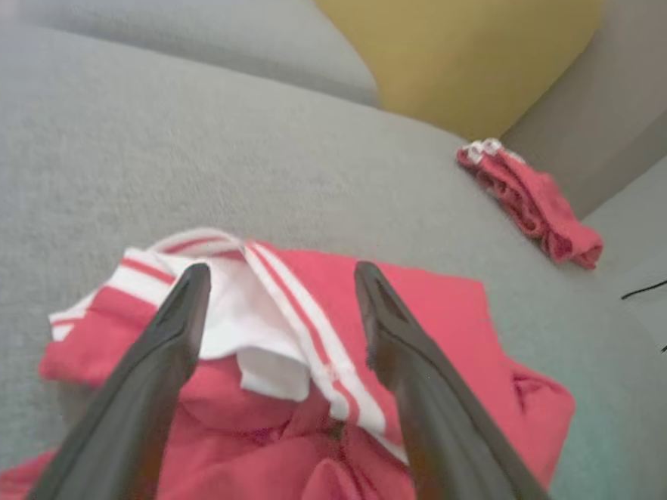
Question: In the picture, would the red garment located at (523, 187) be moved right or left to get to the cushion located at (214, 10)?
[1] right
[2] left
Answer: 2

Question: Is the red garment located at (523, 187) too wide to grasp if the fingers open to 16 cm?
[1] No
[2] Yes
Answer: 1

Question: Judging by the image, which way, down or up, should the red garment located at (523, 187) go to reach the cushion located at (214, 10)?
[1] down
[2] up
Answer: 2

